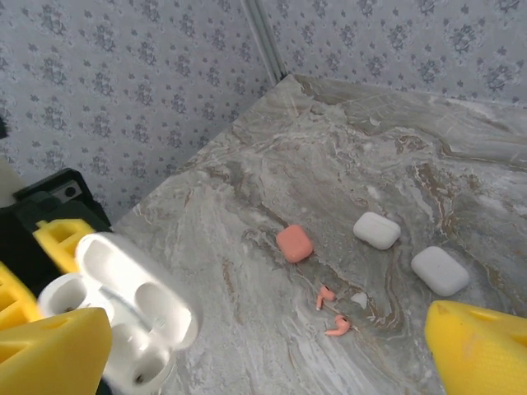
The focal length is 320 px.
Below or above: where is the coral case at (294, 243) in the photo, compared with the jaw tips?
Above
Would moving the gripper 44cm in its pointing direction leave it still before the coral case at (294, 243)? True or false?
False
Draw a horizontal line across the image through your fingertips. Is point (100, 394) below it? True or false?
True
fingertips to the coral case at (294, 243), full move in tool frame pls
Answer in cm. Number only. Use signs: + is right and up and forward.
(+4.4, -19.2, +33.1)
